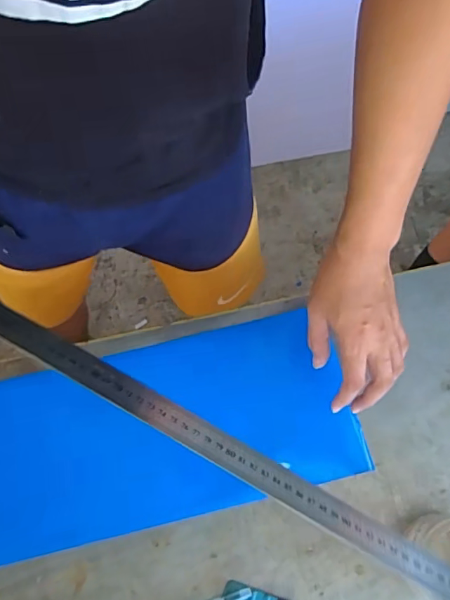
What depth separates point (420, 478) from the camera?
512 millimetres

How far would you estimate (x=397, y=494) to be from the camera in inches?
19.97

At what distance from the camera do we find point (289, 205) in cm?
143.4

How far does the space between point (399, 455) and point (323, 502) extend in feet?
0.697

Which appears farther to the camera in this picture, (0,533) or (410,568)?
(0,533)

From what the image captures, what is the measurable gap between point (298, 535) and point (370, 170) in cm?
36.8

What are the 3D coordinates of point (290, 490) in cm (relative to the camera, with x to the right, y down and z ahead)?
(4.9, 14.4, 34.9)

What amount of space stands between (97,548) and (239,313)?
0.305m

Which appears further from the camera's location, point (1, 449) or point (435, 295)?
point (1, 449)

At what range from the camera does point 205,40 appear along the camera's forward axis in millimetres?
244

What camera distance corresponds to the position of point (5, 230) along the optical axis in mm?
521

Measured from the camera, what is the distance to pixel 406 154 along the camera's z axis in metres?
0.397

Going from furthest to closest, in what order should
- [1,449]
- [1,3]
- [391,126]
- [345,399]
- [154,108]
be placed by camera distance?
[1,449], [345,399], [391,126], [154,108], [1,3]

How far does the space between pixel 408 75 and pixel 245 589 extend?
0.485m

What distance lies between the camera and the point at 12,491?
2.682 feet

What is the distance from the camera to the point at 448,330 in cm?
57.2

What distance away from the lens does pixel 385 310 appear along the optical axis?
45.6 cm

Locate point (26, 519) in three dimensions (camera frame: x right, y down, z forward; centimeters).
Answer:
(-35.1, 38.8, 80.2)

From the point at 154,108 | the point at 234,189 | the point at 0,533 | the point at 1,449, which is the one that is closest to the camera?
the point at 154,108

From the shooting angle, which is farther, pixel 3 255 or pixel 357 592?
pixel 3 255

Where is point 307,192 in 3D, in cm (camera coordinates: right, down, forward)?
(24.7, -32.0, 146.5)

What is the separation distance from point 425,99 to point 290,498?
0.316 metres

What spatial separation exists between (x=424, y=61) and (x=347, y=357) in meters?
0.243
